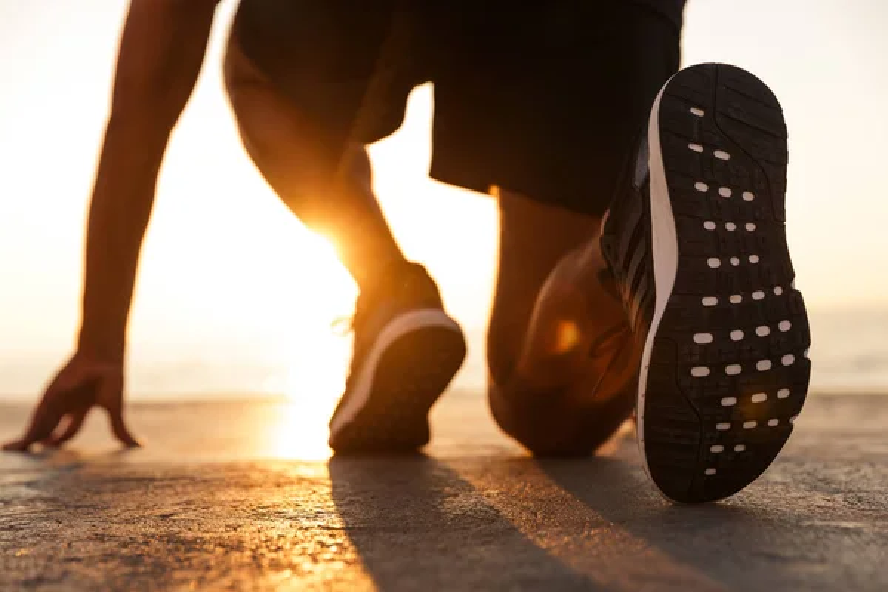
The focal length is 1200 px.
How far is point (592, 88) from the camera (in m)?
1.176
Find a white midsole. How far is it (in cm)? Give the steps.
Position in the image: (660, 256)
Edges: (654, 484), (669, 79)
Size in the image = √((669 − 654)² + (484 − 79)²) = 405 px
Physical size ≈ 27.6 cm
Depth = focal length × physical size / size in the image = 1200 × 27.6 / 405 = 81.8 cm
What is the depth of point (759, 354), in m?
0.795
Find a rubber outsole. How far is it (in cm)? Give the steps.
Position in the image: (721, 292)
Edges: (715, 499), (727, 67)
Size in the image = √((727 − 715)² + (499 − 67)²) = 432 px
Physical size ≈ 28.9 cm
Depth = focal length × physical size / size in the image = 1200 × 28.9 / 432 = 80.3 cm
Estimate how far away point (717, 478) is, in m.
0.807
